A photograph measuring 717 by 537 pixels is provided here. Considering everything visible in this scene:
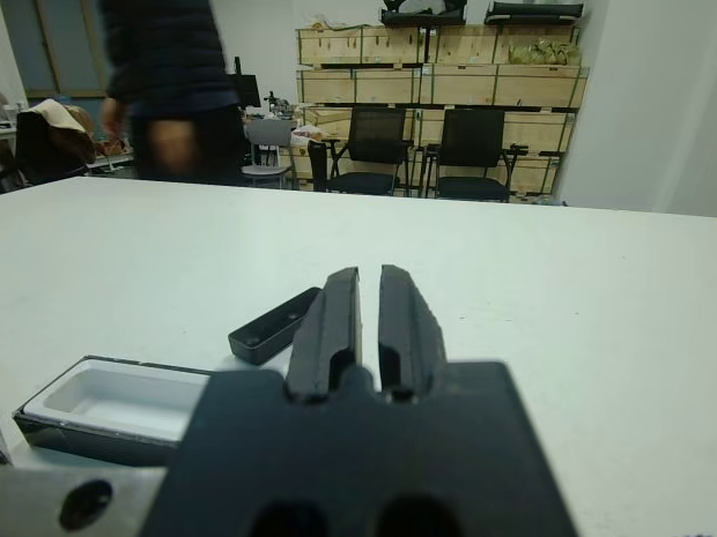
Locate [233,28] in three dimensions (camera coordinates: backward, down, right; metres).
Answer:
(-3.843, -2.579, -1.345)

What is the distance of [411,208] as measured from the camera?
59.9cm

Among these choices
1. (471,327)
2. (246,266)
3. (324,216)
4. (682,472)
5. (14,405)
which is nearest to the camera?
(682,472)

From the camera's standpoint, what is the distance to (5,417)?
185mm

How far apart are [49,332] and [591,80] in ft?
9.426

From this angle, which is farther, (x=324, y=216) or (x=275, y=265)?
(x=324, y=216)

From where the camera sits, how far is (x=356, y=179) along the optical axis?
257.2cm

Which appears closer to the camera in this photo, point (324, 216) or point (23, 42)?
point (324, 216)

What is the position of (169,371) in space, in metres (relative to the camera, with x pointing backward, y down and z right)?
(-0.190, 0.057, -0.105)

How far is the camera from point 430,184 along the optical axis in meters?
2.799

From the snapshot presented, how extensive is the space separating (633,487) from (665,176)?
284.0 centimetres

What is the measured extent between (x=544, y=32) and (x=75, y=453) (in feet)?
10.094

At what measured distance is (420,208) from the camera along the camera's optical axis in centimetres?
59.9

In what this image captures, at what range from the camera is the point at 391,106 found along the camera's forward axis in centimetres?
284.5

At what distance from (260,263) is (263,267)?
12 mm

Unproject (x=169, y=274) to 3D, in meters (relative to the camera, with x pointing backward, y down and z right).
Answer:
(-0.354, 0.006, -0.192)

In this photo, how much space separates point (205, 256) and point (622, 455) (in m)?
0.404

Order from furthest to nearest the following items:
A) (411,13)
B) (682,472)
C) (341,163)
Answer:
(341,163)
(411,13)
(682,472)

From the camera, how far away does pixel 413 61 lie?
2668 millimetres

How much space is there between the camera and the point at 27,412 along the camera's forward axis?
0.532 ft

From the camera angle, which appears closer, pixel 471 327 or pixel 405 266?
pixel 471 327

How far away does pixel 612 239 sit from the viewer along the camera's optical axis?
1.527 ft

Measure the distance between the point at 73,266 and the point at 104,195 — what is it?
331mm
